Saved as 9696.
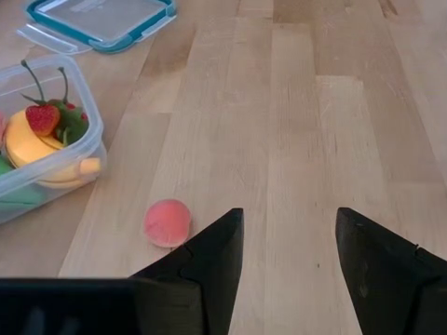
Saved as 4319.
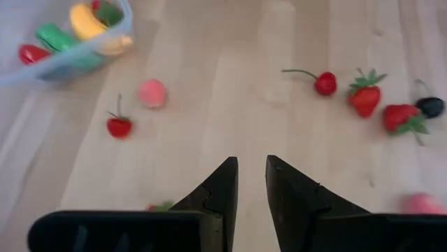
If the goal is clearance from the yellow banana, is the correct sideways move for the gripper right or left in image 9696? right
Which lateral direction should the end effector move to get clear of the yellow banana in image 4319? right
